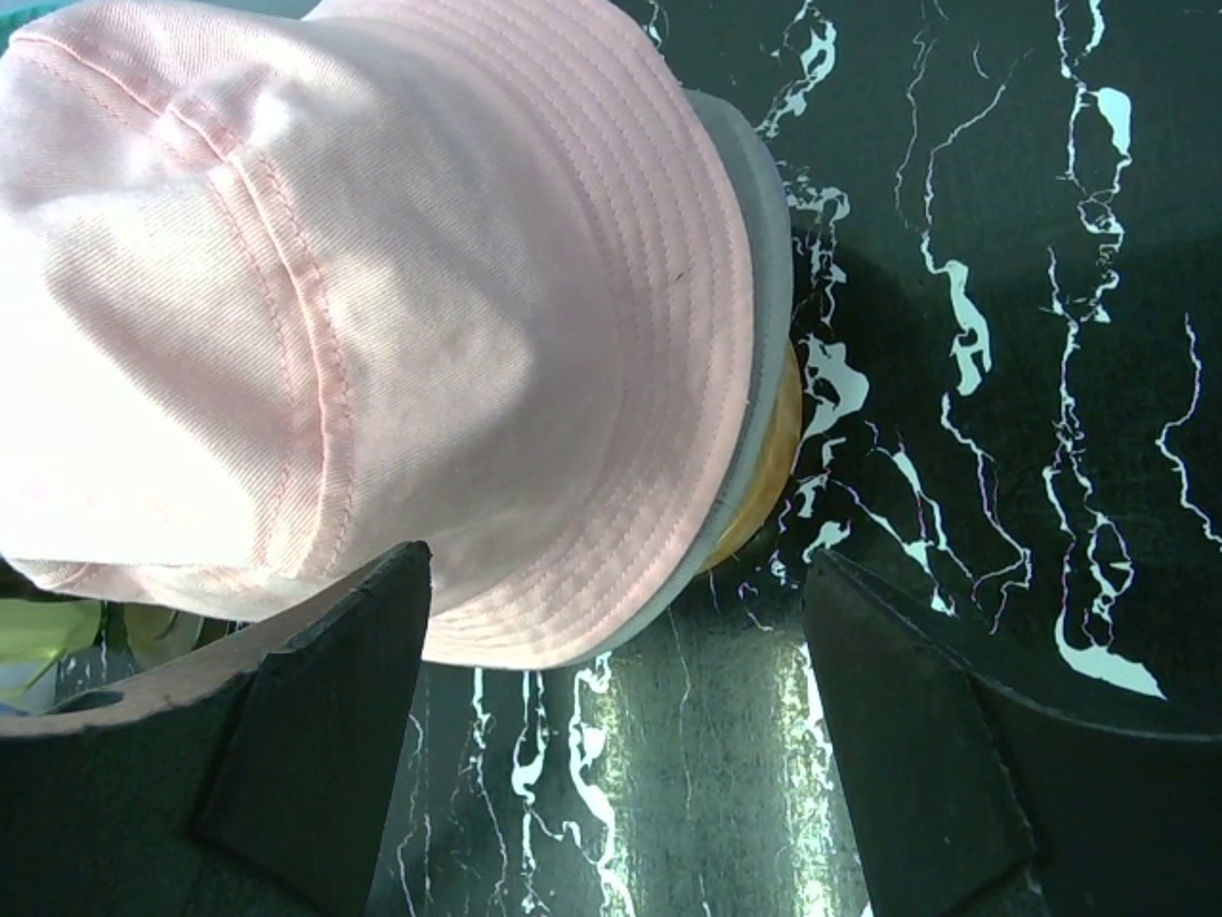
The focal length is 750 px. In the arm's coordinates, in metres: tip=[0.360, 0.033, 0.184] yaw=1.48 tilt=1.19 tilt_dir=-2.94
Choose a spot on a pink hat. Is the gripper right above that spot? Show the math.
Pink hat: pixel (371, 276)
Going straight down, the gripper lands at: (881, 594)
Offset right in the image ≈ -0.029 m
Offset up in the image ≈ 0.057 m
Image right, in the arm's axes = (cos(yaw), sin(yaw)) = (cos(1.48), sin(1.48)) = (0.091, 0.996)
Image up, in the arm's axes = (-sin(yaw), cos(yaw)) = (-0.996, 0.091)
Move = offset right × image right + offset up × image up = -0.029 × (0.091, 0.996) + 0.057 × (-0.996, 0.091) = (-0.059, -0.024) m
Goal = tip + move = (0.360, 0.033) + (-0.059, -0.024) = (0.301, 0.009) m
Distance to move = √((-0.059)² + (-0.024)²) = 0.064 m
Lined up (within 0.02 m)? 0.064 ≥ 0.02, so no
